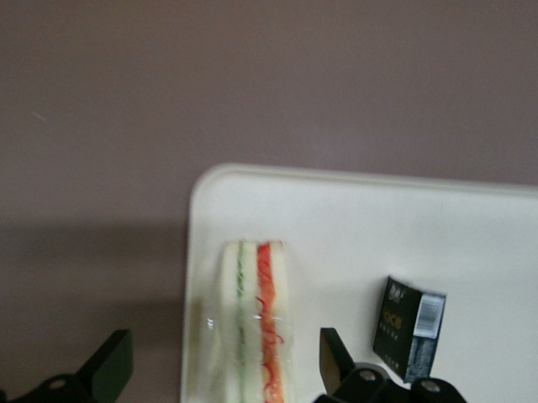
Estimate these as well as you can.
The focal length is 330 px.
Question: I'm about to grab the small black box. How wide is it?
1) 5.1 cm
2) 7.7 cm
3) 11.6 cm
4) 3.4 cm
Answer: 1) 5.1 cm

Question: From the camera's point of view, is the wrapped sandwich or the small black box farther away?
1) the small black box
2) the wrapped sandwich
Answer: 1) the small black box

